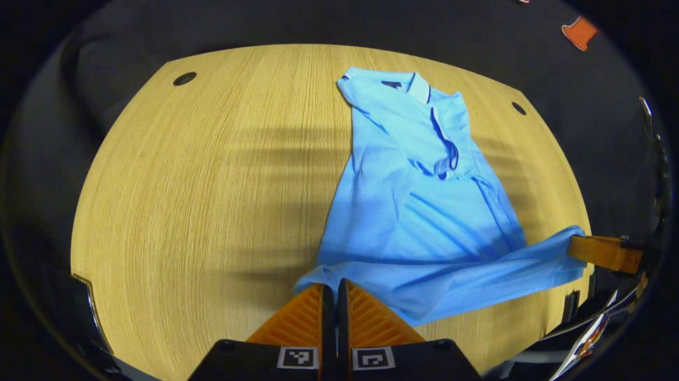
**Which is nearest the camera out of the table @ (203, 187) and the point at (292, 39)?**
The table @ (203, 187).

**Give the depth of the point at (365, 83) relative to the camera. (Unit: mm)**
374 mm.

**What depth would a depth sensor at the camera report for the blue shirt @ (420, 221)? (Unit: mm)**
263 mm.

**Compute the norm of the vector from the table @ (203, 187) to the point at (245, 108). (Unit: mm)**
166 mm.

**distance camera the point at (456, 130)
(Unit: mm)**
341 mm.

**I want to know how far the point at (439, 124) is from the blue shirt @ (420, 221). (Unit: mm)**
204 mm.

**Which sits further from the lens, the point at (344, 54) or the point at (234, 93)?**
The point at (344, 54).

